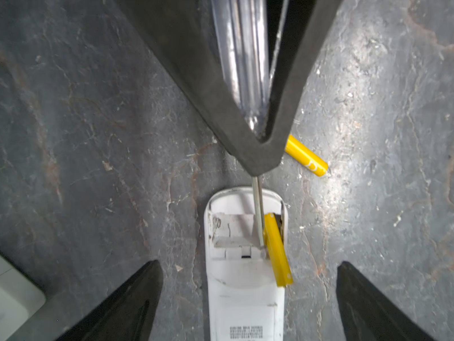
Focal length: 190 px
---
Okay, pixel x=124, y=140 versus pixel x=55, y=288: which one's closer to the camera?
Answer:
pixel x=124, y=140
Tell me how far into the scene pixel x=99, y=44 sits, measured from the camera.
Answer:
12.8 centimeters
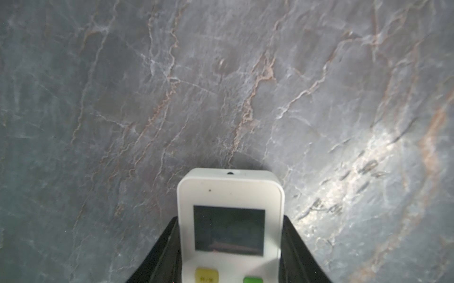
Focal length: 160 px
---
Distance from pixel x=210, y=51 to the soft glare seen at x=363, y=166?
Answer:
10.4 centimeters
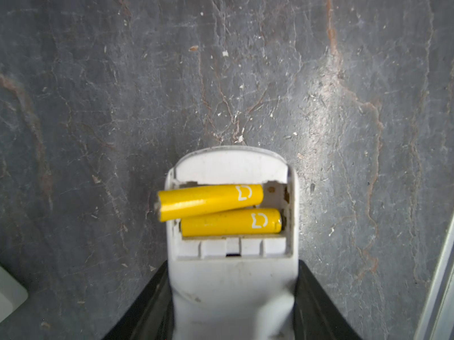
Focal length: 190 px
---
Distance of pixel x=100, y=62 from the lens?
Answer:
14.9 centimeters
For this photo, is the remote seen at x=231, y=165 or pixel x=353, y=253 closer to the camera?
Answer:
the remote seen at x=231, y=165
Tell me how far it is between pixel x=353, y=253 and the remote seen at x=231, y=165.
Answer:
17.7 centimeters
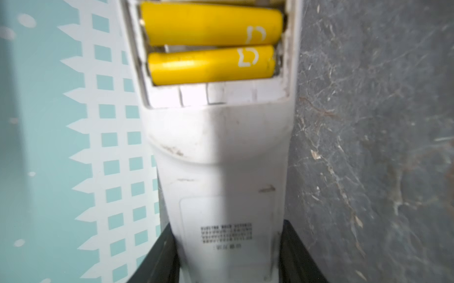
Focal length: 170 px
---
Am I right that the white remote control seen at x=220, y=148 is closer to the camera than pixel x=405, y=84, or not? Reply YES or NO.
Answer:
YES
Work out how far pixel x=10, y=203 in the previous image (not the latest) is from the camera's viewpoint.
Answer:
16.7 centimeters
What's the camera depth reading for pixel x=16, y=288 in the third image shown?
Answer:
17.1 centimeters
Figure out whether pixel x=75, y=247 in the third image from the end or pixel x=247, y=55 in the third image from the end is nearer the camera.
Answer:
pixel x=247, y=55 in the third image from the end
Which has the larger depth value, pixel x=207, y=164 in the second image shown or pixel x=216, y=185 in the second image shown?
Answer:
pixel x=207, y=164 in the second image shown
